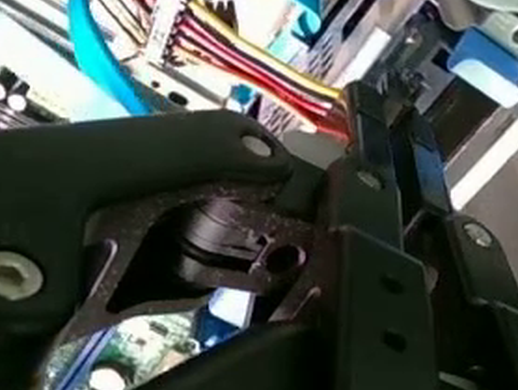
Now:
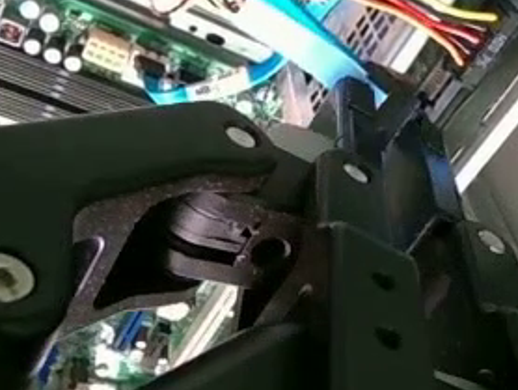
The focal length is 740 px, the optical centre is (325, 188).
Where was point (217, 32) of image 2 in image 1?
[180, 92]
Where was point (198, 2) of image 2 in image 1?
[156, 56]
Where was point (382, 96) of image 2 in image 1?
hidden
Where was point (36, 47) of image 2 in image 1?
out of view
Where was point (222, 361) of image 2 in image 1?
on the gripper
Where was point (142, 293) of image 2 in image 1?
on the gripper
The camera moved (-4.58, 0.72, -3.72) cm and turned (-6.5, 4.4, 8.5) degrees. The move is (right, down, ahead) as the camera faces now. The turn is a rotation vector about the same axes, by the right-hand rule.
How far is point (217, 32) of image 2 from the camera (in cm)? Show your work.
Match in image 1: (180, 92)
Lens distortion: small
Corrected for the turn = (180, 92) rotated by (6.5, -4.4, -8.5) degrees = (97, 30)
Parallax in x = 97 - 217 = -120 px
Pixels from centre = 97 - 325 = -228 px
Depth = (focal length × move right - pixels from centre × move ahead) / parallax = (740 × (-4.58) - (-228) × (-3.72)) / (-120) = (-3389.2 - 848.16) / (-120) = -4237.36 / (-120) = 35.3 cm
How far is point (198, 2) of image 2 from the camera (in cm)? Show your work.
Match in image 1: (156, 56)
Lens distortion: small
Corrected for the turn = (156, 56) rotated by (6.5, -4.4, -8.5) degrees = (65, -4)
Parallax in x = 65 - 198 = -133 px
Pixels from centre = 65 - 325 = -260 px
Depth = (focal length × move right - pixels from centre × move ahead) / parallax = (740 × (-4.58) - (-260) × (-3.72)) / (-133) = (-3389.2 - 967.2) / (-133) = -4356.4 / (-133) = 32.8 cm
